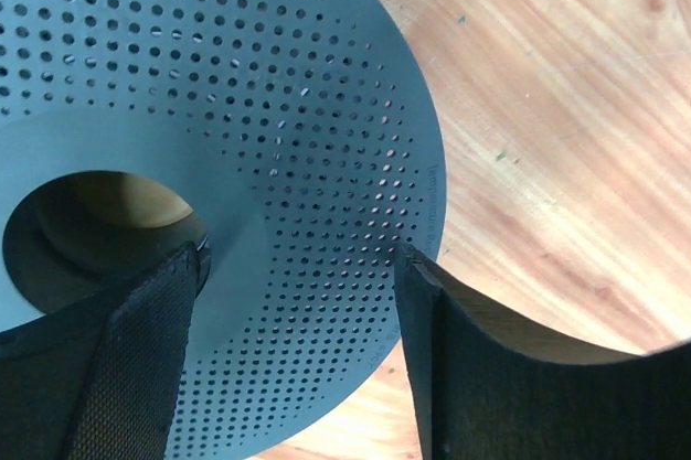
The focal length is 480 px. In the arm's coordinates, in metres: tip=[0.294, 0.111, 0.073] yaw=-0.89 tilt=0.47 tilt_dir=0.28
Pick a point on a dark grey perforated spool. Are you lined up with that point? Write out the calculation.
Dark grey perforated spool: at (185, 57)
Going straight down, the gripper lands at: (298, 254)
Gap right in the picture ≈ -0.026 m
Gap up in the picture ≈ 0.063 m
Picture right, in the arm's axes = (cos(yaw), sin(yaw)) = (cos(-0.89), sin(-0.89)) = (0.629, -0.777)
Picture up, in the arm's axes = (-sin(yaw), cos(yaw)) = (0.777, 0.629)
Move = gap right × picture right + gap up × picture up = -0.026 × (0.629, -0.777) + 0.063 × (0.777, 0.629) = (0.033, 0.060) m
New position = tip + move = (0.294, 0.111) + (0.033, 0.060) = (0.327, 0.171) m
Length of the move = √(0.033² + 0.060²) = 0.068 m
Lined up (within 0.02 m)? 0.068 ≥ 0.02, so no
